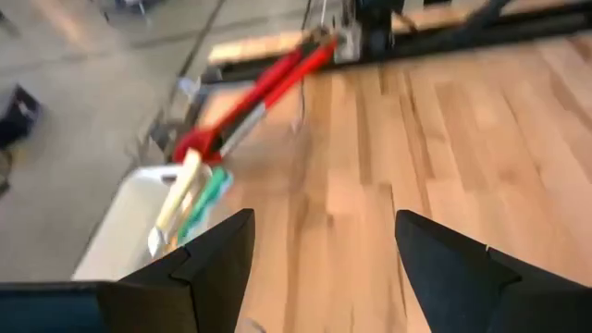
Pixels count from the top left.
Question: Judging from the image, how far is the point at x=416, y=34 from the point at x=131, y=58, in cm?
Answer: 314.1

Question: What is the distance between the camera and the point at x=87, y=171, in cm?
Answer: 203.1

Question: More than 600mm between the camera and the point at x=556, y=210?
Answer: no

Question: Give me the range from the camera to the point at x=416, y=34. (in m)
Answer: 0.570

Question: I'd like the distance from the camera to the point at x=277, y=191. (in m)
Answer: 0.447

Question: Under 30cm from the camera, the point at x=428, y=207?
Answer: no

